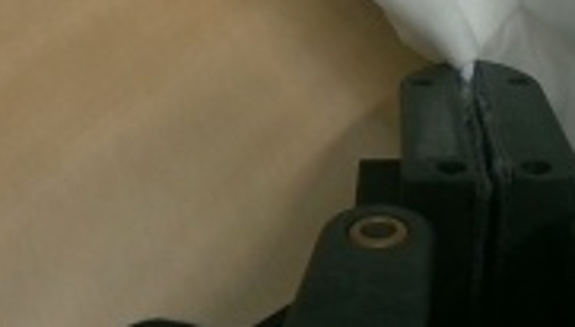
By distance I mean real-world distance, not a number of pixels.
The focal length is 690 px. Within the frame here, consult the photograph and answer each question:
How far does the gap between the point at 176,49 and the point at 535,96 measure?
6.5 centimetres

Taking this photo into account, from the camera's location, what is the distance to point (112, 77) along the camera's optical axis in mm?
126

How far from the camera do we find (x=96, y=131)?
123 millimetres

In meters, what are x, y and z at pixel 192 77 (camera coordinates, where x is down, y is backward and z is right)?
(-0.015, -0.124, -0.016)

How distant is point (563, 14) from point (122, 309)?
92 mm

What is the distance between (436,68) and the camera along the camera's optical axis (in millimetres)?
102

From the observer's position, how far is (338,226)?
0.244ft

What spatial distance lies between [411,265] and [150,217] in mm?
60

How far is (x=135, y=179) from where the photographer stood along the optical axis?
120 millimetres

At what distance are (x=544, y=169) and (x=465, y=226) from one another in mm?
12

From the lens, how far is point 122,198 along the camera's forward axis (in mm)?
119

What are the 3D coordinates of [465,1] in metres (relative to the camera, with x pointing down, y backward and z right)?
(-0.030, -0.123, 0.033)

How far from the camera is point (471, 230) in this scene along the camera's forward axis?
0.08 metres

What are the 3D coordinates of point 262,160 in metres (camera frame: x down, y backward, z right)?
(-0.001, -0.117, -0.004)

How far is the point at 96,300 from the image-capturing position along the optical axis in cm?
11.5

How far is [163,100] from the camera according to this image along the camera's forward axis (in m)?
0.12

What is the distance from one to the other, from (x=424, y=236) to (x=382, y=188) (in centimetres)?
1.6

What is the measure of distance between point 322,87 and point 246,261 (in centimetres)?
3.2
